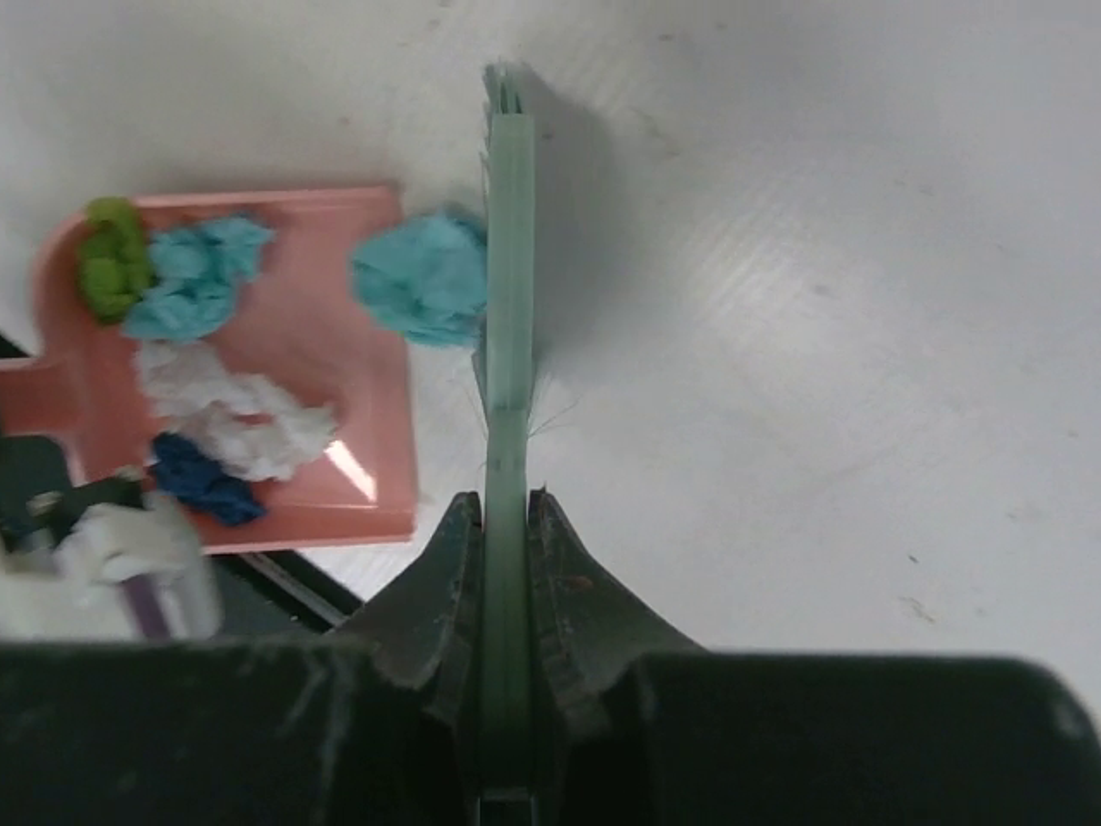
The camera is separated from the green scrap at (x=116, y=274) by 26.3cm.
